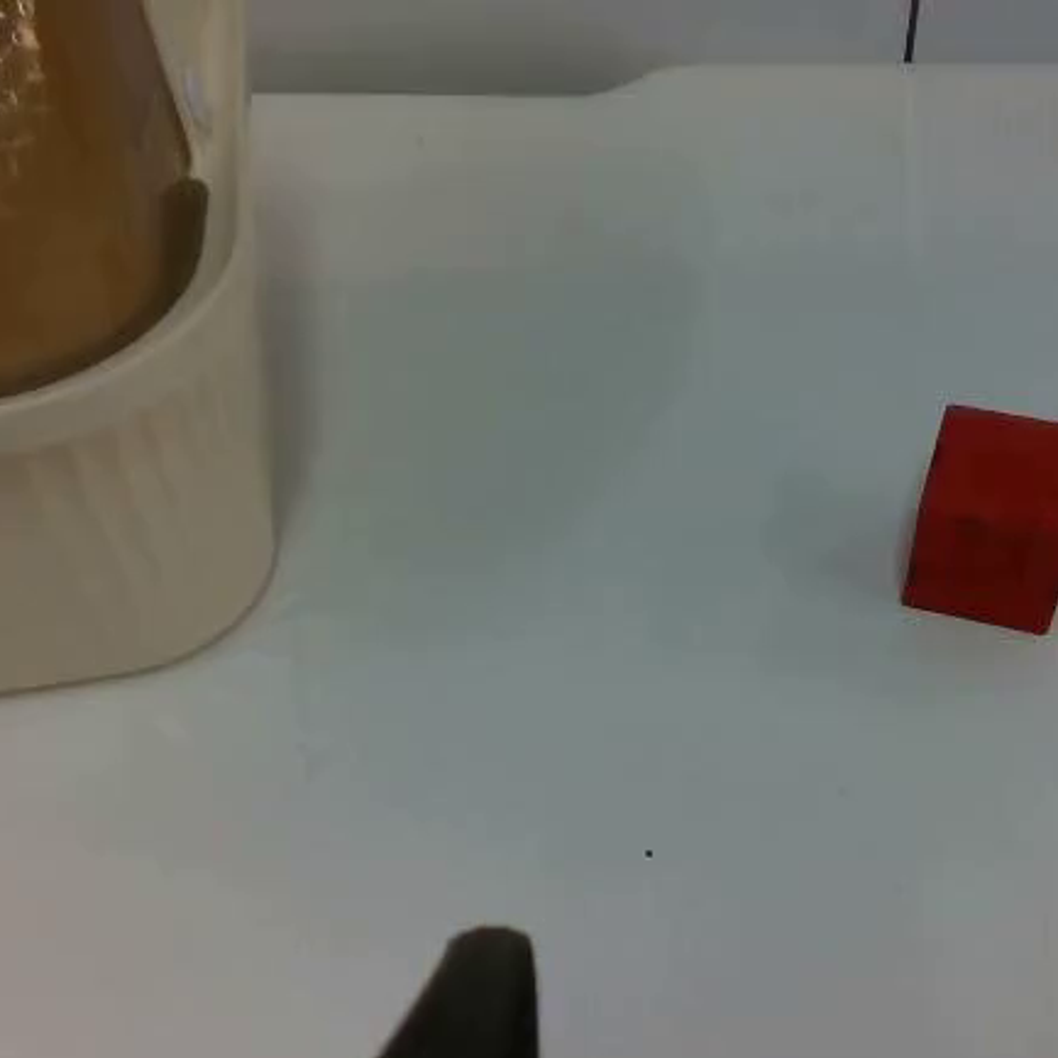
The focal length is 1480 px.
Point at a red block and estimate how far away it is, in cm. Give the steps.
Position in the image: (998, 519)
Opposite edges: (977, 621), (1018, 417)
Span in pixels = √((1018 − 977)² + (621 − 417)²) = 208 px
True span ≈ 6.8 cm
Distance = focal length × true span ÷ span in pixels = 1480 × 6.8 ÷ 208 = 48.4 cm
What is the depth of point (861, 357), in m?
0.59
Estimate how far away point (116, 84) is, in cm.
40.5
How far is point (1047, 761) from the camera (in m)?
0.46
